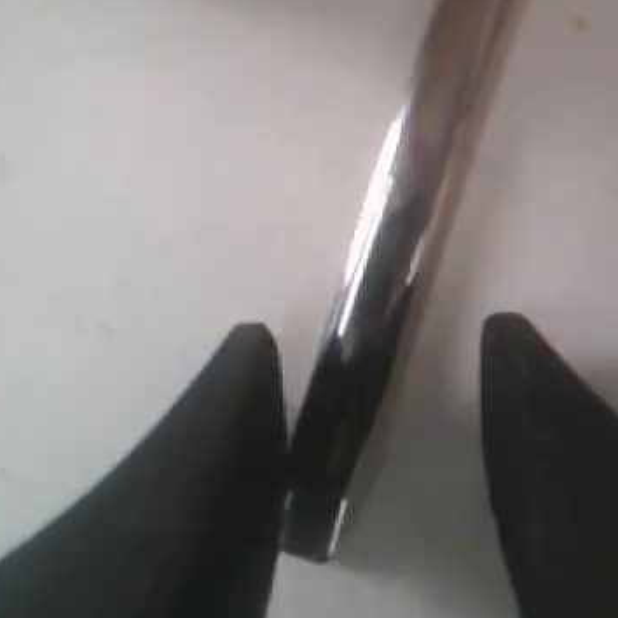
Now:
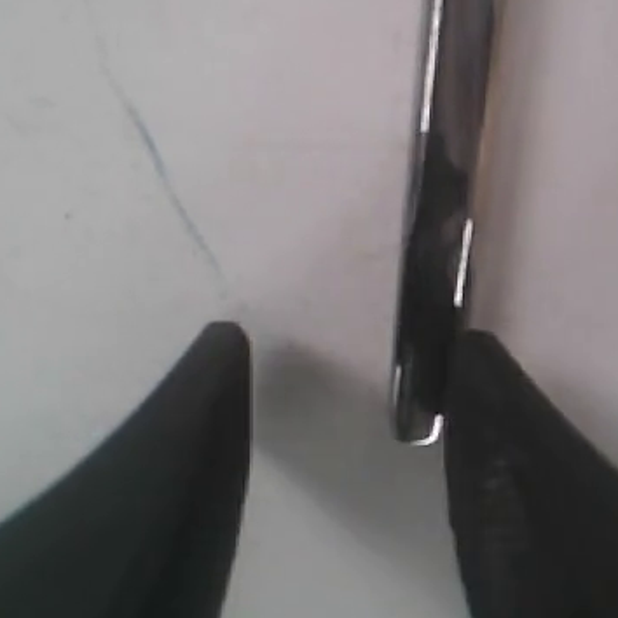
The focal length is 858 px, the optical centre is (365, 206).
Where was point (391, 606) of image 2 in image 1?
out of view
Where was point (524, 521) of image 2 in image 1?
on the gripper
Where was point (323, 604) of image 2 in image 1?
out of view
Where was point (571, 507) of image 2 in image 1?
on the gripper
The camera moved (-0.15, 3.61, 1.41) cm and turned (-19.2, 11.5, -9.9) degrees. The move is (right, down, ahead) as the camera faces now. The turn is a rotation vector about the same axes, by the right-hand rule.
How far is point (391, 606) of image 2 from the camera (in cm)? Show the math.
In image 1: out of view, so can't triangulate
Estimated depth ≈ 14.9 cm
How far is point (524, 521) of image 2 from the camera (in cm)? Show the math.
In image 1: it moves with the camera, so can't triangulate
Estimated depth ≈ 8.7 cm
